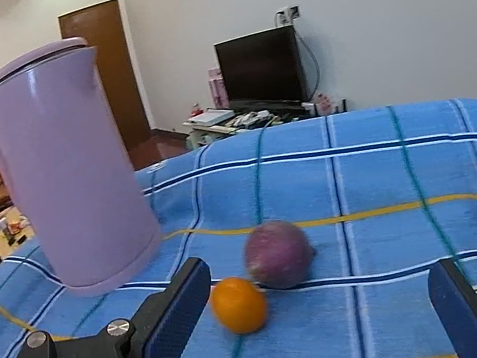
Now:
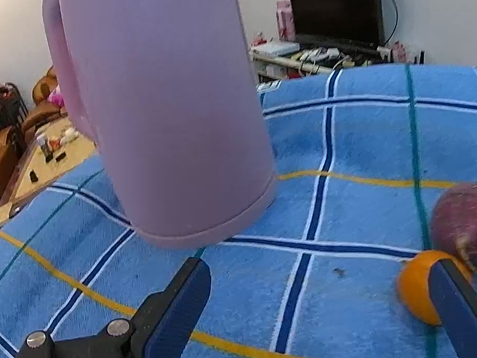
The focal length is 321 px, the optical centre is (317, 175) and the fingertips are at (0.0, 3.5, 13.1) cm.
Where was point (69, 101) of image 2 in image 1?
[12, 193]
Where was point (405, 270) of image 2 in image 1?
[212, 293]
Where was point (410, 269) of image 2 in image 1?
[214, 293]
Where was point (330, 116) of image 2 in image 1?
[198, 183]
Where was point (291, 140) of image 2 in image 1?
[172, 208]
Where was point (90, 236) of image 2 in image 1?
[35, 292]
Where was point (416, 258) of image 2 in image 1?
[219, 283]
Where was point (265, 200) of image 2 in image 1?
[148, 255]
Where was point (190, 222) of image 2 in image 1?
[94, 274]
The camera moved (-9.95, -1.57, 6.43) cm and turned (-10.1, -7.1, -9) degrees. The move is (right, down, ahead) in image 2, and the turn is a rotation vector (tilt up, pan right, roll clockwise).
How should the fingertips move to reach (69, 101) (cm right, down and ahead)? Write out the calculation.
Same point in image 1: (12, 193)
Lens distortion: too large to triangulate
Depth by eye ≈ 21.7 cm
Right of the camera ≈ -22.1 cm
Down from the camera ≈ -6.6 cm
From the fingertips = (right, down, depth) − fingertips = (-22.1, -6.6, 21.7) − (0.0, 3.5, 13.1) = (-22.1, -10.1, 8.6) cm
If I closed now, would that point be between the fingertips? no
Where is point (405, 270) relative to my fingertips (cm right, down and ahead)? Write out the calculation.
Same point in image 1: (212, 293)
Lens distortion: too large to triangulate
Depth by eye ≈ 15.4 cm
Right of the camera ≈ 4.5 cm
Down from the camera ≈ 4.8 cm
From the fingertips = (right, down, depth) − fingertips = (4.5, 4.8, 15.4) − (0.0, 3.5, 13.1) = (4.5, 1.3, 2.3) cm
If I closed now, would that point be between the fingertips? no
